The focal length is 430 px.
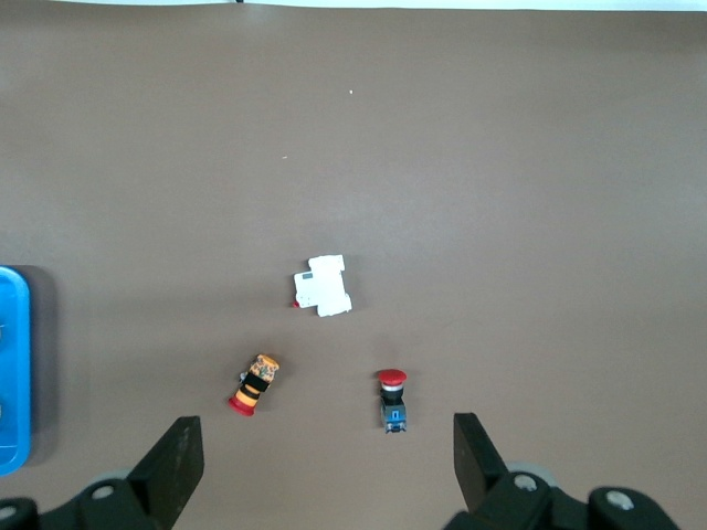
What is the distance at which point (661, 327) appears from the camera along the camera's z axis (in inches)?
24.96

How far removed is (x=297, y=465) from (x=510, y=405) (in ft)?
1.037

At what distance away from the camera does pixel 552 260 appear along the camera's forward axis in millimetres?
614

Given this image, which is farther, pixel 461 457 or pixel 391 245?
pixel 391 245

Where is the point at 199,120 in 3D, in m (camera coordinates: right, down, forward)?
(-0.208, -0.193, 0.564)

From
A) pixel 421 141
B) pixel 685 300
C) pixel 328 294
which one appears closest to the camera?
pixel 328 294

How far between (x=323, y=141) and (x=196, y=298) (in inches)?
10.70

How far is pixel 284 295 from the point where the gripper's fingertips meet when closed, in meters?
0.428

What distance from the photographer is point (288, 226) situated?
22.83 inches

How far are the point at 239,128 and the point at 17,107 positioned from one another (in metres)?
0.279

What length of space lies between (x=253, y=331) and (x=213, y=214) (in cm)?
16.6

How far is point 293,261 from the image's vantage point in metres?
0.582

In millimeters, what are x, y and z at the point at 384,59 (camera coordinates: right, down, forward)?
(39, -284, 582)

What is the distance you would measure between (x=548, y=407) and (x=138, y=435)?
0.578 meters

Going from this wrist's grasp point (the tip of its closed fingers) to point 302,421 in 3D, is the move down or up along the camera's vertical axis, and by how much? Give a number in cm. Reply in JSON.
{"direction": "down", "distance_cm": 15.5}

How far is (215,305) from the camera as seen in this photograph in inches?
22.61

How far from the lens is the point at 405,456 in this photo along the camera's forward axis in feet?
1.991

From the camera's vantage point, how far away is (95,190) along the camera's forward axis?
554 mm

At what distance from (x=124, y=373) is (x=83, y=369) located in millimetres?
53

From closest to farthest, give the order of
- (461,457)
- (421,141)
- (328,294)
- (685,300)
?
(461,457) < (328,294) < (421,141) < (685,300)

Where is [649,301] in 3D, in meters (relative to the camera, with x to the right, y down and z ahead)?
(0.436, 0.053, 0.631)

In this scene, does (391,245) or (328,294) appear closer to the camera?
(328,294)

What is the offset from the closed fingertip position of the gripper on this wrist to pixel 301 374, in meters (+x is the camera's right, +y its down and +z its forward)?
(-0.065, 0.089, 0.425)

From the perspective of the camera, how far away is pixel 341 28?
1.885 ft

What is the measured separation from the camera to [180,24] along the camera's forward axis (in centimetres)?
55.6

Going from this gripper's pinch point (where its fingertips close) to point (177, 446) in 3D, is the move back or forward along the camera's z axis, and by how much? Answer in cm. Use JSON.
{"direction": "back", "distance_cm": 3.6}
